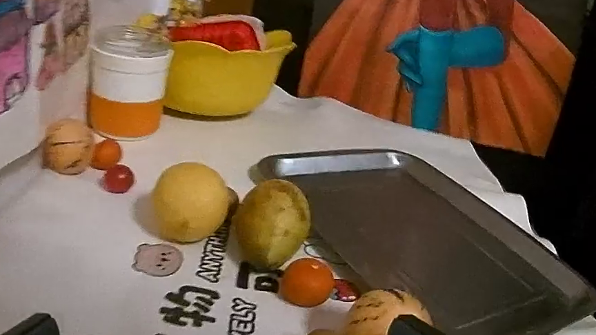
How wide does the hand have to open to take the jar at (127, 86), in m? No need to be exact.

0.08 metres

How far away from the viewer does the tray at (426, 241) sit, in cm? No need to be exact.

42 centimetres

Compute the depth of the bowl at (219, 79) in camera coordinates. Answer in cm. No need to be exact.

58 centimetres

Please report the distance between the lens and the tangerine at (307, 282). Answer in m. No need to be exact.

0.32 metres

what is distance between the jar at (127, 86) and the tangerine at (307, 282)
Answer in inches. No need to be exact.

11 inches

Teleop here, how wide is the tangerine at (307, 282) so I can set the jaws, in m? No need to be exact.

0.03 metres

